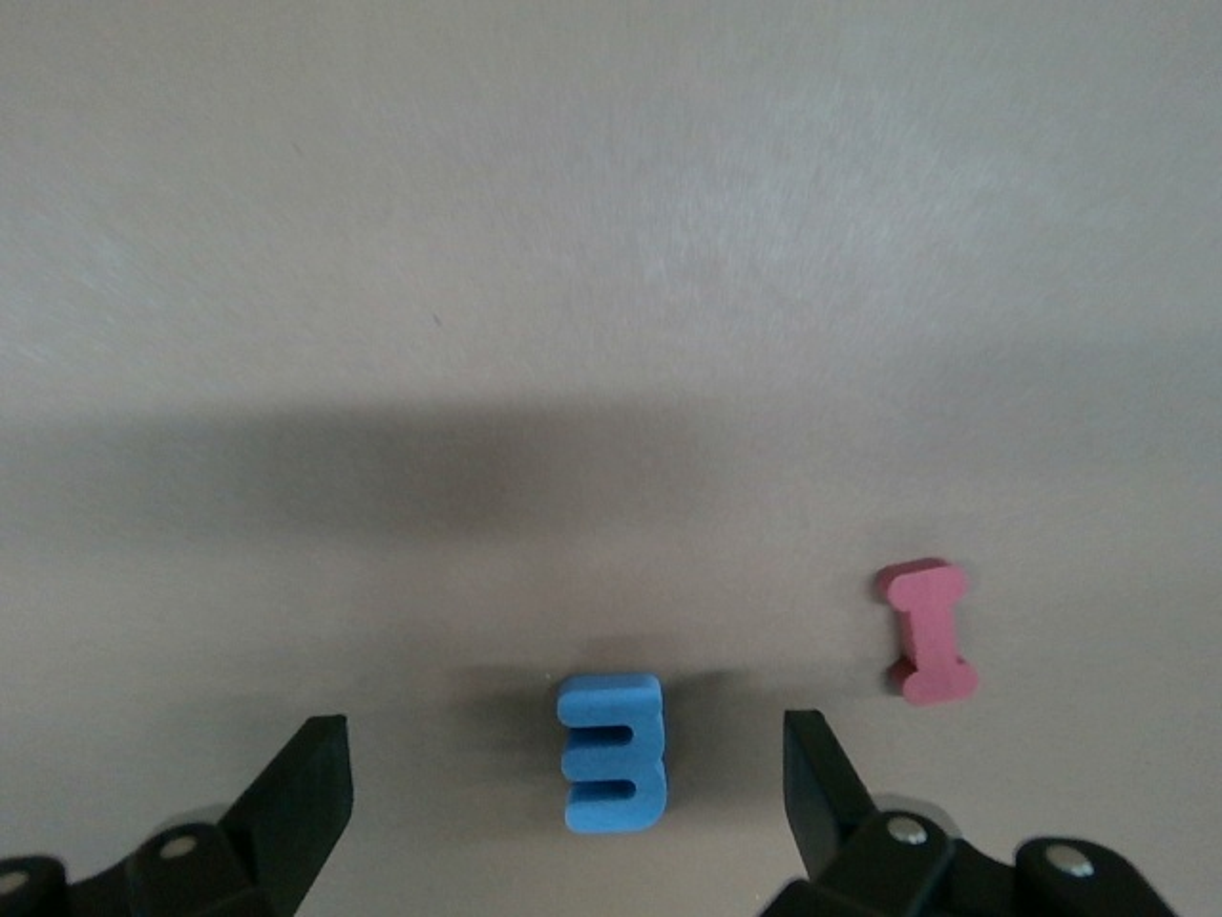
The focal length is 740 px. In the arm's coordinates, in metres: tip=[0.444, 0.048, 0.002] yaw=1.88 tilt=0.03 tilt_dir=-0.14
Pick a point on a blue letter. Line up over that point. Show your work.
Blue letter: pixel (615, 751)
Spot straight below the gripper: (567, 728)
Gap right in the picture ≈ 0.011 m
Gap up in the picture ≈ -0.007 m
Picture right, in the arm's axes = (cos(yaw), sin(yaw)) = (cos(1.88), sin(1.88)) = (-0.304, 0.953)
Picture up, in the arm's axes = (-sin(yaw), cos(yaw)) = (-0.953, -0.304)
Move = gap right × picture right + gap up × picture up = 0.011 × (-0.304, 0.953) + (-0.007) × (-0.953, -0.304) = (0.003, 0.013) m
Goal = tip + move = (0.444, 0.048) + (0.003, 0.013) = (0.447, 0.061) m
Length of the move = √(0.003² + 0.013²) = 0.013 m
Already lined up (within 0.02 m)? 0.013 < 0.02, so yes
